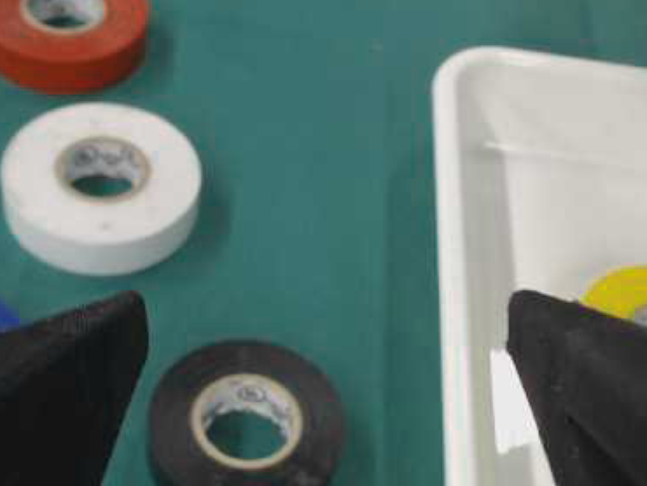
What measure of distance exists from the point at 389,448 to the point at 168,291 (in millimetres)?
102

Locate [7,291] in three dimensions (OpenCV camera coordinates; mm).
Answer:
(-115, 18, 414)

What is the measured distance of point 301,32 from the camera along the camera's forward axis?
0.54m

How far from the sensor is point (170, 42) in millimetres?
521

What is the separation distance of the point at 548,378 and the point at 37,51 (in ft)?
1.24

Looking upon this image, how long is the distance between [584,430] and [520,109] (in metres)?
0.38

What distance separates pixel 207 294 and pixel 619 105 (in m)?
0.20

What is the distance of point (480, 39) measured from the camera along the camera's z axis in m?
0.56

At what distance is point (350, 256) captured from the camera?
1.483 ft

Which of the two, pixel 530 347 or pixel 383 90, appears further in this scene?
pixel 383 90

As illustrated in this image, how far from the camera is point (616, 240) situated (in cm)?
48.2

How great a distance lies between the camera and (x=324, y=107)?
1.668ft

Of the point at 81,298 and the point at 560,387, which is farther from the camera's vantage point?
the point at 81,298

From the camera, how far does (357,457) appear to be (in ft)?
1.28

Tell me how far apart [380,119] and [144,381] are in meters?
0.18

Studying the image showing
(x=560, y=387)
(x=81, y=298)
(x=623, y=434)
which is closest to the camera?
(x=623, y=434)

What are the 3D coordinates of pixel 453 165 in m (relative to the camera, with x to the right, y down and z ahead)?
(0.050, -0.030, 0.438)

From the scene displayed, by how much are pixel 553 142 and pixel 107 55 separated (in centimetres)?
19.9

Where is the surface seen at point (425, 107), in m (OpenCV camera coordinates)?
(0.047, -0.062, 0.519)

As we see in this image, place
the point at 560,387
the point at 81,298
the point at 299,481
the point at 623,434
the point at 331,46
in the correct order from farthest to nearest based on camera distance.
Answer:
the point at 331,46 > the point at 81,298 > the point at 299,481 > the point at 560,387 > the point at 623,434

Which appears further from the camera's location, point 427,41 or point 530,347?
point 427,41

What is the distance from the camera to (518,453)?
0.40 m

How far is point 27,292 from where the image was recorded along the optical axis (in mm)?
415
